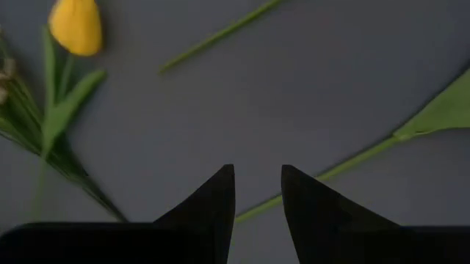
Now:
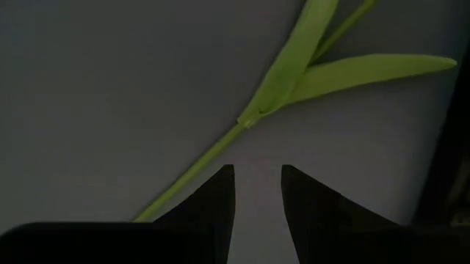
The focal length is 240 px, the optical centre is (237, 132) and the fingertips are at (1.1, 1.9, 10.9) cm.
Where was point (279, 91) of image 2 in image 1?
[440, 117]
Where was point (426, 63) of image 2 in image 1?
out of view
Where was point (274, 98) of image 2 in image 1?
[433, 122]
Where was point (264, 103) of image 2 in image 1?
[422, 125]
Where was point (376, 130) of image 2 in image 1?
out of view
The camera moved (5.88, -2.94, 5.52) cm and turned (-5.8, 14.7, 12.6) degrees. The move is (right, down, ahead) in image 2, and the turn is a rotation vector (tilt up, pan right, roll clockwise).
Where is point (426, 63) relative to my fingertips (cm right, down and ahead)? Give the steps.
Same point in image 1: out of view, so can't triangulate
Depth by eye ≈ 13.5 cm
Right of the camera ≈ 10.8 cm
Down from the camera ≈ -4.0 cm
From the fingertips = (right, down, depth) - fingertips = (10.8, -4.0, 13.5) - (1.1, 1.9, 10.9) = (9.7, -5.9, 2.6) cm
Between the fingers? no
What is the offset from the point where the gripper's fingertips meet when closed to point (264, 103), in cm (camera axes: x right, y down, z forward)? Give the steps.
Same point in image 1: (422, 125)
Lens distortion: small
Without the rotation = (422, 125) rotated by (5.8, -14.7, -12.6) degrees = (333, 74)
Shift in x = 333 - 264 = 69 px
Pixels from centre = 333 - 237 = 96 px
Depth = (focal length · move right - pixels from centre · move ahead) / shift = (240 · 5.88 - 96 · 5.52) / 69 = (1411.2 - 529.92) / 69 = 881.28 / 69 = 12.8 cm
Right of the camera = (x - centre x) · depth / focal length = (264 - 237) · 12.8 / 240 = 1.4 cm
Down from the camera = (y - centre y) · depth / focal length = (103 - 132) · 12.8 / 240 = -1.5 cm
From the fingertips = (right, down, depth) - fingertips = (1.4, -1.5, 12.8) - (1.1, 1.9, 10.9) = (0.3, -3.4, 1.9) cm
Between the fingers? no
